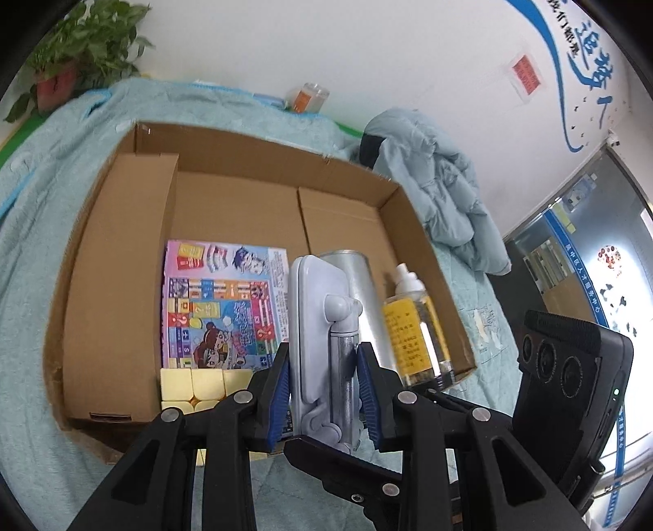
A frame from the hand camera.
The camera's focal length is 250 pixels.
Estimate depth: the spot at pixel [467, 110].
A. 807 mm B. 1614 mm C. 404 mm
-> A.
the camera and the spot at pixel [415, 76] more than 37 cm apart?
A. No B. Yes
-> B.
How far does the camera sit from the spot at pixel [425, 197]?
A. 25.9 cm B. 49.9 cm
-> B.
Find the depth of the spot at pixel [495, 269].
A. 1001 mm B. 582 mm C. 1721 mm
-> B.
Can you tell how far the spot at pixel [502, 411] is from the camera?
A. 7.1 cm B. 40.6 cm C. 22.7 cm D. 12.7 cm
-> B.
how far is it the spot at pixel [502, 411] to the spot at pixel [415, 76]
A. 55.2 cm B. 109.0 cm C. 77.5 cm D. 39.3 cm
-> B.
